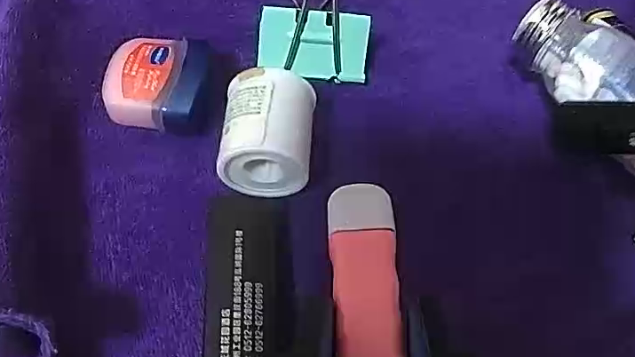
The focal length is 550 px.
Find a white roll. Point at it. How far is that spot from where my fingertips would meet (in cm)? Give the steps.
Where the fingertips would meet: at (368, 315), depth: about 13.1 cm
White roll: at (266, 135), depth: about 15.7 cm
Forward = object depth - fingertip depth = 15.7 - 13.1 = 2.6 cm
Right of the fingertips: about -3.0 cm
Down from the fingertips: about -4.6 cm
Straight-line distance = sqrt(forward^2 + right^2 + down^2) = sqrt(2.6^2 + (-3.0)^2 + (-4.6)^2) = 6.1 cm
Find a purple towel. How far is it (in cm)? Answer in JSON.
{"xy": [466, 91], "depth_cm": 22.3}
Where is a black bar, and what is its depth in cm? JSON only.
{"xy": [240, 295], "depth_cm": 14.5}
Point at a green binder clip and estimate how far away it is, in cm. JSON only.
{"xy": [320, 42], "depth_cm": 20.1}
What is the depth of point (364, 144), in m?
0.197
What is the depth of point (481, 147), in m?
0.209
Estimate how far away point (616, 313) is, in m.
0.184
